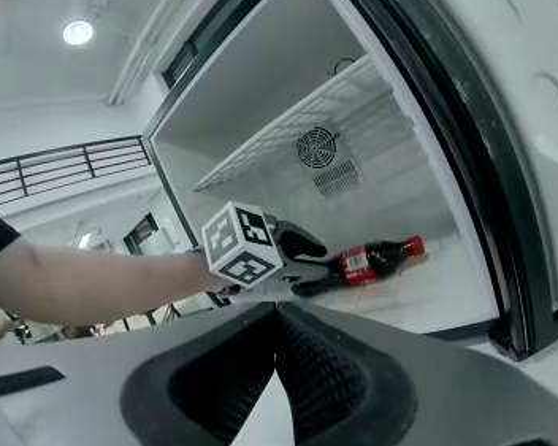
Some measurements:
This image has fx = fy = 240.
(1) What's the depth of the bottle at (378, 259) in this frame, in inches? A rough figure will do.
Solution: It's 15in away.
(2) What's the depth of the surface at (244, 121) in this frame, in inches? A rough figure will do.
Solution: It's 19in away.
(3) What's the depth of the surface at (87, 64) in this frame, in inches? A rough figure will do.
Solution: It's 128in away.
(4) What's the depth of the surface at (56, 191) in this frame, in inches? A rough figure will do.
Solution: It's 119in away.
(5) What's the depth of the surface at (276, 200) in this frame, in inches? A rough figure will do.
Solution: It's 22in away.
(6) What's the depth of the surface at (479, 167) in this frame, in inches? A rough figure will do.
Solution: It's 5in away.
